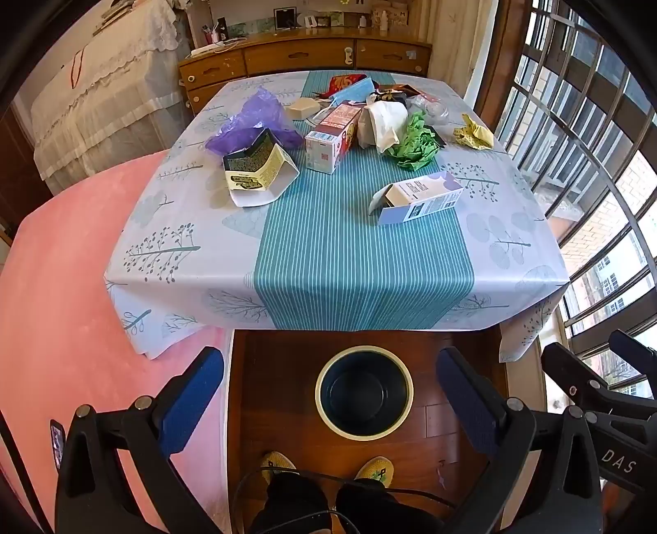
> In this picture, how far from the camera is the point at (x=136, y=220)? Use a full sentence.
The camera sees the point at (x=136, y=220) at a depth of 29.2 cm.
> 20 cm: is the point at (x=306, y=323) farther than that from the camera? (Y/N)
Y
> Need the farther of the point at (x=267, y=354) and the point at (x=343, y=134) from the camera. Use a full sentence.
Out of the point at (x=267, y=354) and the point at (x=343, y=134), the one further from the camera is the point at (x=267, y=354).
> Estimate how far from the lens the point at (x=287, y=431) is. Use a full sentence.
In this image, the depth of the point at (x=287, y=431) is roughly 71.4 cm.
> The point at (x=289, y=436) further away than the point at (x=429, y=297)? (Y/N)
Y
